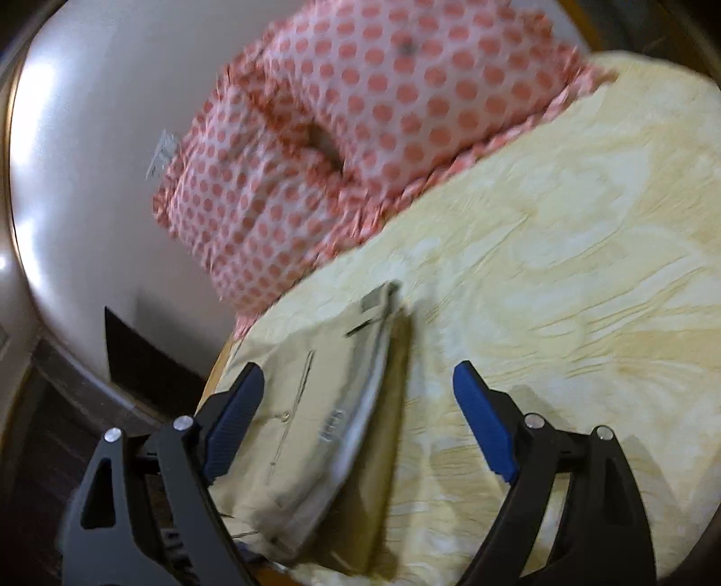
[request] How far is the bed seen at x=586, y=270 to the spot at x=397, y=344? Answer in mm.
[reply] 139 millimeters
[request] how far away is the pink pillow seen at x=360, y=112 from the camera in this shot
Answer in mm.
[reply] 319 millimeters
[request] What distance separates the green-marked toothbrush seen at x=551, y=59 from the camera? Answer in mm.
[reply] I'd need a view that shows the green-marked toothbrush, and this one doesn't.
